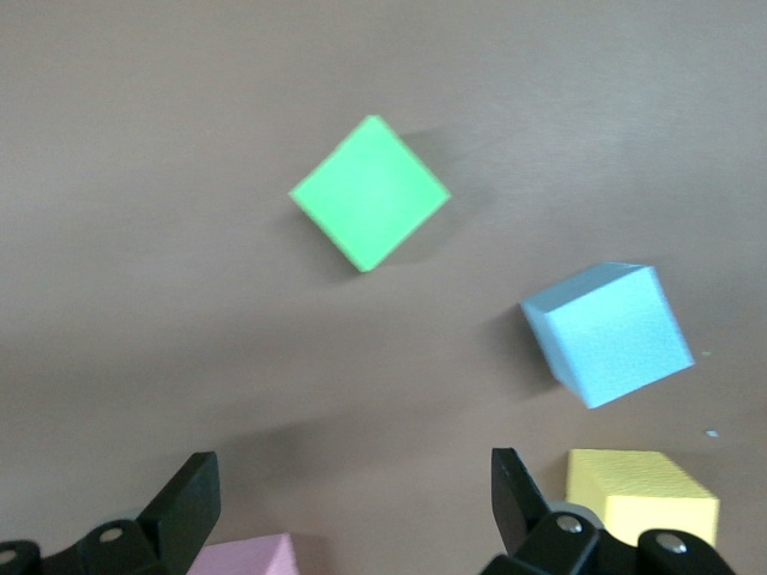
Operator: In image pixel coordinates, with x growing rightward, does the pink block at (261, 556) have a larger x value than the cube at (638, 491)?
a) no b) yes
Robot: a) no
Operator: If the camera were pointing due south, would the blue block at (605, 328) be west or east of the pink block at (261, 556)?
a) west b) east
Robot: a) west
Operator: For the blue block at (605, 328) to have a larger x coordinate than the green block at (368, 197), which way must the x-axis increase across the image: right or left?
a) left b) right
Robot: b) right
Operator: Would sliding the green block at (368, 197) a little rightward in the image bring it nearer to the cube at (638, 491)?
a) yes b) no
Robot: a) yes
